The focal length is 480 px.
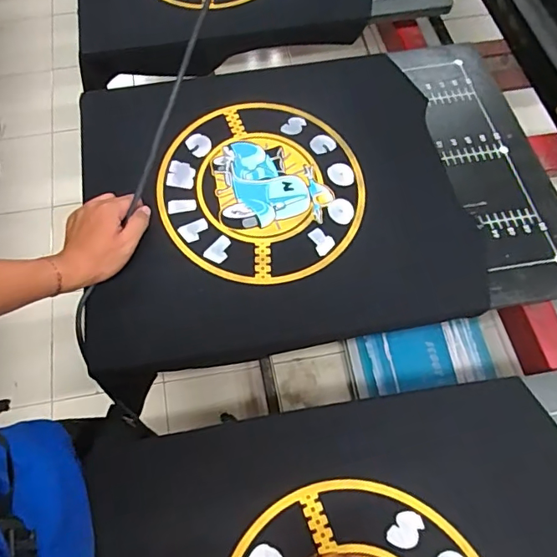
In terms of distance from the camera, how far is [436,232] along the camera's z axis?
2.022 ft

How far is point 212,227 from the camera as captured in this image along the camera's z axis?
59.7 centimetres

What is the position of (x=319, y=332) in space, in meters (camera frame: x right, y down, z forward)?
(0.042, 0.057, 0.559)

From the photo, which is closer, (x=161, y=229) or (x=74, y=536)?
(x=74, y=536)

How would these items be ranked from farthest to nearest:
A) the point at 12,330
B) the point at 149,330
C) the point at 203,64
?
the point at 12,330 > the point at 203,64 > the point at 149,330

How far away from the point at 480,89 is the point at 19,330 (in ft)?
4.397

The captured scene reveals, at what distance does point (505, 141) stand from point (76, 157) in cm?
152.8

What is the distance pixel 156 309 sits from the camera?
562mm

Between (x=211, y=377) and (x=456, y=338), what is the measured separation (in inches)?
27.70

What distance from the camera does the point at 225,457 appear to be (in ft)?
1.683

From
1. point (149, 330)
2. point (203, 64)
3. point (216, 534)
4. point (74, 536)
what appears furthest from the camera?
point (203, 64)

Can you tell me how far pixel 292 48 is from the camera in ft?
2.522

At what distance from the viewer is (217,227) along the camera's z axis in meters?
0.597

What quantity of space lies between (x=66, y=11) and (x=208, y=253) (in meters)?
2.053

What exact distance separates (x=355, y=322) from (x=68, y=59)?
192.8cm

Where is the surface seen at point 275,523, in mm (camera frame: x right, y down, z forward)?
(-7, 228, 494)

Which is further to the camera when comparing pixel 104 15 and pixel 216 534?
pixel 104 15

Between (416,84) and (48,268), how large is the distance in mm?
562

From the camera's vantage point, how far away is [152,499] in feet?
1.660

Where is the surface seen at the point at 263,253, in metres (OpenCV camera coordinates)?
(-0.020, -0.032, 0.587)

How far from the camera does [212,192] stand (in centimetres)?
61.4

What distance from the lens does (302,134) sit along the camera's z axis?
2.160 feet

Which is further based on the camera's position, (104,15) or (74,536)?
(104,15)
